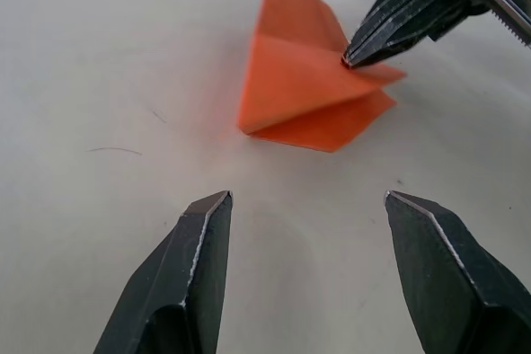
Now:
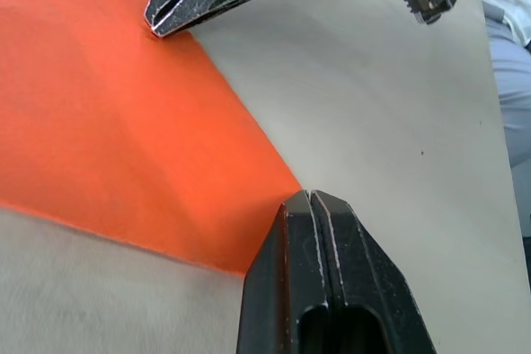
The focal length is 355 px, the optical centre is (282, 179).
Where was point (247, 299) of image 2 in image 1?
on the gripper
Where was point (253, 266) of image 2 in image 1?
on the gripper
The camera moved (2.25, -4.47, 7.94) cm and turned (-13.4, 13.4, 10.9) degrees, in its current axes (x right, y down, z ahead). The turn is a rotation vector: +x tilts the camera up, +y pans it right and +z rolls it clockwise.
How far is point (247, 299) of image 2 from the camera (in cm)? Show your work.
In image 1: it moves with the camera, so can't triangulate
Depth by eye ≈ 6.2 cm
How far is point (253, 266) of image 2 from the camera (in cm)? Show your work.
In image 1: it moves with the camera, so can't triangulate
Depth by eye ≈ 6.8 cm
